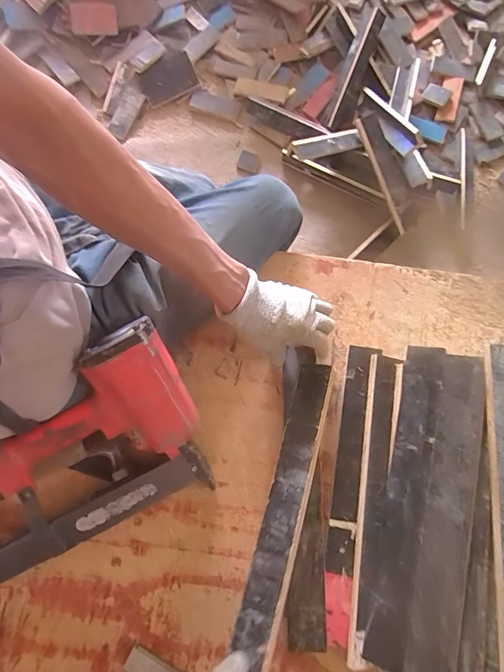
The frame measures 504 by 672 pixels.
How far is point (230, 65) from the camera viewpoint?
1.495m

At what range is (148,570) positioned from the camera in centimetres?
50.6

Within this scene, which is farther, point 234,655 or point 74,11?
point 74,11

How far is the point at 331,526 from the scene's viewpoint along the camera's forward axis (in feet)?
1.609

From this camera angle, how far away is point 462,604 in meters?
0.394

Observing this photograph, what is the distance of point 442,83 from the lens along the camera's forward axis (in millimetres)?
1352

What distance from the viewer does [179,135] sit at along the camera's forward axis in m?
1.483

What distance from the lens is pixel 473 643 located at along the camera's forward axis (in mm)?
379

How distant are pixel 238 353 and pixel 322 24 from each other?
1.466 metres

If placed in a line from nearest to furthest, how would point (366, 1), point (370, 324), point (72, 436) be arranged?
point (72, 436), point (370, 324), point (366, 1)

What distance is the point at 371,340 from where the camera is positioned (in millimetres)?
561

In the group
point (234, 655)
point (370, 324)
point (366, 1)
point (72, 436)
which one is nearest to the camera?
point (234, 655)

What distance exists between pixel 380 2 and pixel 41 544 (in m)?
1.903

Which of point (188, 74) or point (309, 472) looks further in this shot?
point (188, 74)

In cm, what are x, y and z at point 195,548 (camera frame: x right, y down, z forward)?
(-7.4, 28.2, 50.9)

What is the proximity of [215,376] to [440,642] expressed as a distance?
0.400 m

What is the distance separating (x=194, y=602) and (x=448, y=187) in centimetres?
134.5

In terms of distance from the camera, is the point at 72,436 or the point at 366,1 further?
the point at 366,1

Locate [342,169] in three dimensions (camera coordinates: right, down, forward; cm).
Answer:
(31.5, -57.2, 133.9)

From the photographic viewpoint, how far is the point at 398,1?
143.9 cm

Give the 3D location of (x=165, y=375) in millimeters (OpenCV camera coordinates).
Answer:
(-99, 47, 453)

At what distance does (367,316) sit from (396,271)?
0.087 meters

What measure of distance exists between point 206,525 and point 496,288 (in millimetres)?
536
